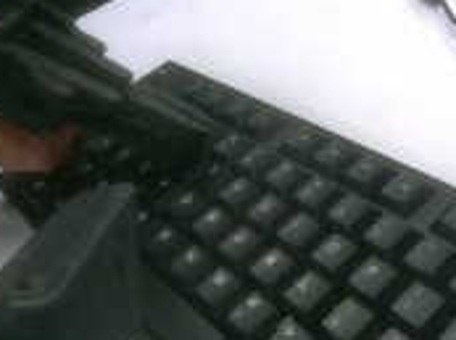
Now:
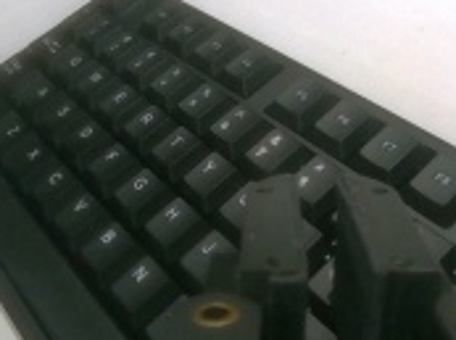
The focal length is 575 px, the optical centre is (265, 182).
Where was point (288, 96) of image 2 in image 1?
[294, 139]
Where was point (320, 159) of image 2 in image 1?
[317, 178]
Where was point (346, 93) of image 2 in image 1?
[336, 137]
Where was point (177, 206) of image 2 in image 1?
[215, 213]
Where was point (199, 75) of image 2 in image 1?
[226, 128]
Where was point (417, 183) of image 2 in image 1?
[386, 190]
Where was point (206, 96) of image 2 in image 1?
[233, 141]
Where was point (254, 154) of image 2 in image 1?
[271, 177]
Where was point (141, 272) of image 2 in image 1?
[191, 255]
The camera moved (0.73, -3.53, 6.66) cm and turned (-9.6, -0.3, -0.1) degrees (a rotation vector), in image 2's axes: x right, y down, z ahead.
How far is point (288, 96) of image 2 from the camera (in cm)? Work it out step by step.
Same point in image 1: (294, 139)
Lens distortion: small
Without the rotation = (294, 139) rotated by (9.6, 0.3, 0.1) degrees = (298, 40)
Shift in y = 40 - 96 = -56 px
Pixels from centre = 40 - 182 = -142 px
Depth = (focal length · move down - pixels from centre · move ahead) / shift = (575 · (-3.53) - (-142) · 6.66) / (-56) = (-2029.75 - (-945.72)) / (-56) = -1084.03 / (-56) = 19.4 cm
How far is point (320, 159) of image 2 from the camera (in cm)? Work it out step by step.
Same point in image 1: (317, 178)
Lens distortion: small
Without the rotation = (317, 178) rotated by (9.6, 0.3, 0.1) degrees = (321, 81)
Shift in y = 81 - 159 = -78 px
Pixels from centre = 81 - 182 = -101 px
Depth = (focal length · move down - pixels from centre · move ahead) / shift = (575 · (-3.53) - (-101) · 6.66) / (-78) = (-2029.75 - (-672.66)) / (-78) = -1357.09 / (-78) = 17.4 cm
